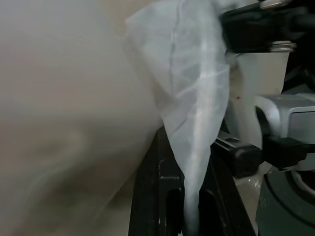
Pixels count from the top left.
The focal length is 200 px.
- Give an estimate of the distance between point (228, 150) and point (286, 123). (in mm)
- 74 mm
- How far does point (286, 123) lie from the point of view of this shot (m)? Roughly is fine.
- 0.12 m
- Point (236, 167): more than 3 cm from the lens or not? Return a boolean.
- true
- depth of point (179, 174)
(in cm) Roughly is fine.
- 6 cm
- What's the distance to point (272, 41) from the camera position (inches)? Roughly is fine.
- 3 in
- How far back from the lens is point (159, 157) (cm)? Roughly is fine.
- 6 cm
